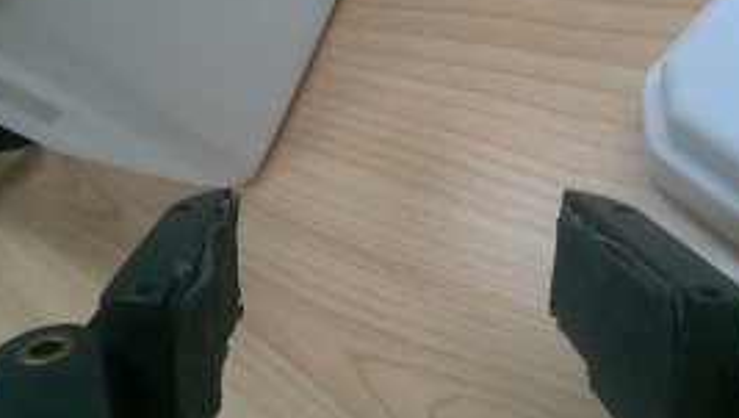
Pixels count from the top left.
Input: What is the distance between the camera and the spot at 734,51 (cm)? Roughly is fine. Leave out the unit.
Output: 14
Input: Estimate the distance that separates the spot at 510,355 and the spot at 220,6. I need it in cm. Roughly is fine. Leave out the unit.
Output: 14
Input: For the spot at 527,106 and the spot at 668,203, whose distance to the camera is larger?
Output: spot at 527,106
